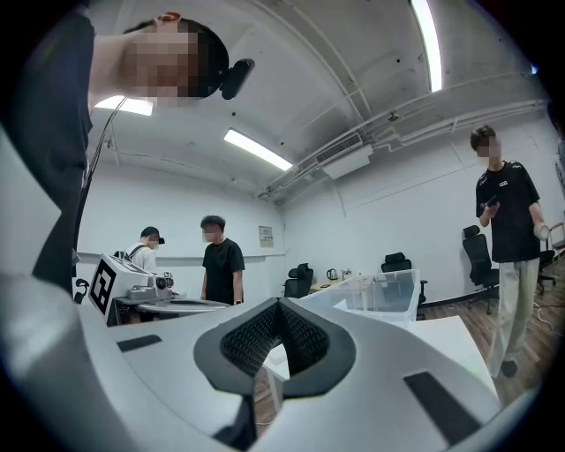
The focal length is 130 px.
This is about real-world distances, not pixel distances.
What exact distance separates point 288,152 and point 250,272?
8.769ft

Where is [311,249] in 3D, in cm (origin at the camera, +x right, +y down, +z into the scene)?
(73.0, 54.4, 319.9)

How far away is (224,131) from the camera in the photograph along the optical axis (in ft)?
5.98

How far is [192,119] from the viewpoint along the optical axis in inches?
57.20

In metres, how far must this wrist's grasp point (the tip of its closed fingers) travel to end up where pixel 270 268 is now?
3.24

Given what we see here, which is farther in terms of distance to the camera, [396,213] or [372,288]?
[396,213]

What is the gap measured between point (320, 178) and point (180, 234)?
316.3 cm

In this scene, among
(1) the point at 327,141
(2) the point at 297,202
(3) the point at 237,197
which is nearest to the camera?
(1) the point at 327,141

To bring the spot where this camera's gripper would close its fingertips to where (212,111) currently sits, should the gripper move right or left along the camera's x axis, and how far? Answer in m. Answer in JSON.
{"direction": "left", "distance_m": 1.006}

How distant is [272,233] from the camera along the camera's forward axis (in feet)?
11.46

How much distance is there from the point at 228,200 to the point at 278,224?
1537 millimetres

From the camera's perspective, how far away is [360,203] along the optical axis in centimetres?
250.6

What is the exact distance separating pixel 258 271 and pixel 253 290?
421mm

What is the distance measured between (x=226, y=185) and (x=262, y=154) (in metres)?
1.37

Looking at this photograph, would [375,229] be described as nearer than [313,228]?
Yes

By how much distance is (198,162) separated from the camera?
2.08 metres

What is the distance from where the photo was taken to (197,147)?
6.354 ft

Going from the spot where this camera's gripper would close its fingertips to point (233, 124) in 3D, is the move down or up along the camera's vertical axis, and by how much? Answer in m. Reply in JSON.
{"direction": "up", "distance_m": 1.703}

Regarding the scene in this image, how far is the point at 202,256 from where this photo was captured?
213.3cm

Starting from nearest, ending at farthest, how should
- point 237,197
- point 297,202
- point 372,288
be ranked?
point 372,288 → point 237,197 → point 297,202

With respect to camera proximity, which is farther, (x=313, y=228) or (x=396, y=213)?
(x=313, y=228)

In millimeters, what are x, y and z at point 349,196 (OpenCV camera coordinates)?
(1480, -674, 2697)

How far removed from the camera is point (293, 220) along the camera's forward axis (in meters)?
3.70

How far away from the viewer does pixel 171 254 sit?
1.77m

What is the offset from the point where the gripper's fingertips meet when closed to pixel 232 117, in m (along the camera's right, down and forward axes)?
(-0.746, -1.746, 1.551)

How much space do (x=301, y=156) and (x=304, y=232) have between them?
6.015ft

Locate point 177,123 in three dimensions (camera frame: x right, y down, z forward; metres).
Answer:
(-1.567, -1.579, 1.406)
